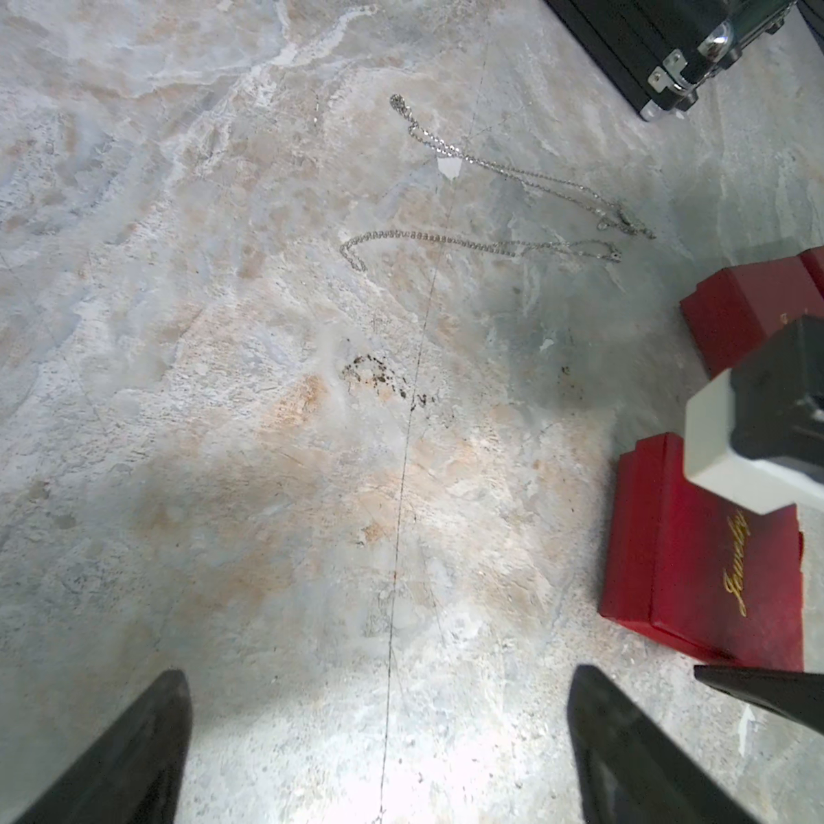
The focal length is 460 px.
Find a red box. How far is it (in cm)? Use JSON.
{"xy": [700, 585], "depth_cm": 19.8}
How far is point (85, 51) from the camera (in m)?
0.212
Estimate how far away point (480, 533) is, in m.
0.209
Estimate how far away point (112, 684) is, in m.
0.150
